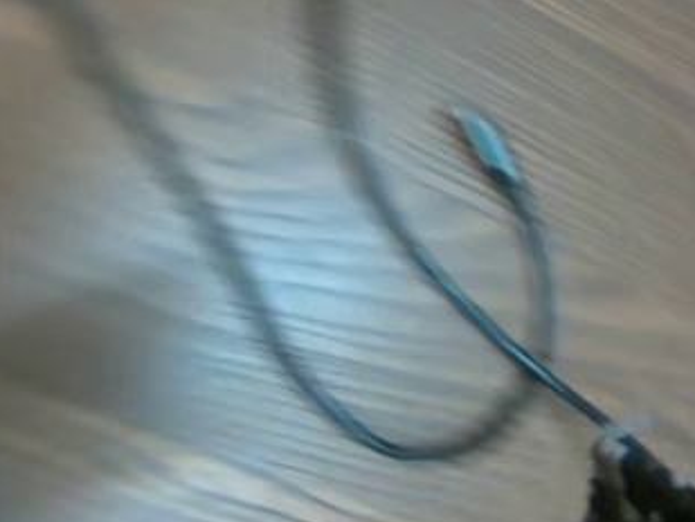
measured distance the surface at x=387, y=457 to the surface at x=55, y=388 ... 12.5 centimetres.
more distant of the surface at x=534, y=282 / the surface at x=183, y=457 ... The surface at x=534, y=282.
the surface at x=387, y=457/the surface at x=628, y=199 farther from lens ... The surface at x=628, y=199.
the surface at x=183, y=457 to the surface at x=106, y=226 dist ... 8.5 centimetres.
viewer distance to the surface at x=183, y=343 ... 25.4 centimetres.
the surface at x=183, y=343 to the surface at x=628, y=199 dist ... 19.9 centimetres.
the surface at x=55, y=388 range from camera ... 23.8 centimetres.
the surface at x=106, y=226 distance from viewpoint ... 24.4 centimetres.
